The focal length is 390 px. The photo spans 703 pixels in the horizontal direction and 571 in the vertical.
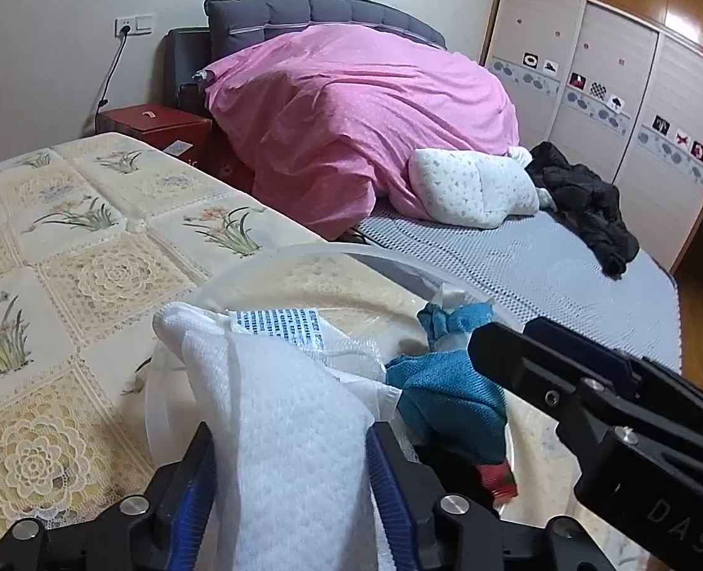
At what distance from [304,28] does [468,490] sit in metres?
1.894

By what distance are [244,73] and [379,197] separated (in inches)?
29.04

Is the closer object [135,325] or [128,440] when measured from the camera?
[128,440]

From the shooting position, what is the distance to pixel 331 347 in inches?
7.56

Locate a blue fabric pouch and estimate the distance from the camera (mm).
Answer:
(446, 392), 157 mm

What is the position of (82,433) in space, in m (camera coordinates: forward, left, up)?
(0.138, 0.123, -0.066)

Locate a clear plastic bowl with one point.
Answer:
(295, 254)

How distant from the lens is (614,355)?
0.135 metres

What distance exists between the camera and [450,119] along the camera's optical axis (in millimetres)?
1284

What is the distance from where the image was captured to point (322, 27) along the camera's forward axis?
1.379m

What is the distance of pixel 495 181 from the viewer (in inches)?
47.87

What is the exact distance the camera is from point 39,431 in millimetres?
129

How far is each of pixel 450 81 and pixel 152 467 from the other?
66.35 inches

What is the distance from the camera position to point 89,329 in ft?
0.608

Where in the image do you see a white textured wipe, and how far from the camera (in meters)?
[295,517], 0.085 meters

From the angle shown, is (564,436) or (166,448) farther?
(166,448)

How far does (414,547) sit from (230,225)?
11.16 inches

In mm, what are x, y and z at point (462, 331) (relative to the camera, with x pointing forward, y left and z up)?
(199, -59, -23)

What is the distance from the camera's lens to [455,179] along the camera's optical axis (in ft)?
3.609
